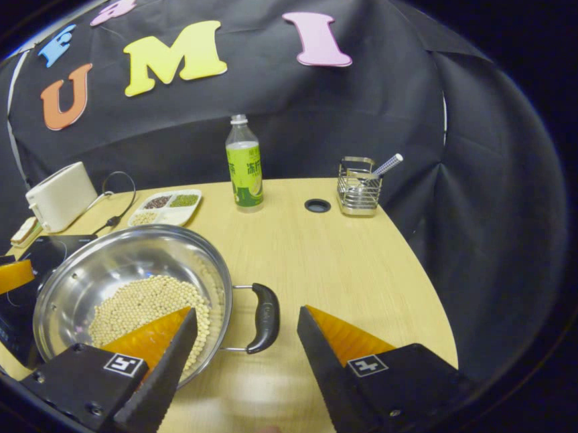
From the pot at (x=117, y=257) to the surface at (x=350, y=203) it is 43 centimeters.
The range from the camera to the pot at (x=117, y=257) is 24 centimeters.
Ranking the surface at (x=213, y=188) and the surface at (x=118, y=315) by depth, the farther comes out as the surface at (x=213, y=188).
From where the picture was taken, the surface at (x=379, y=108) is about 60 centimeters away.
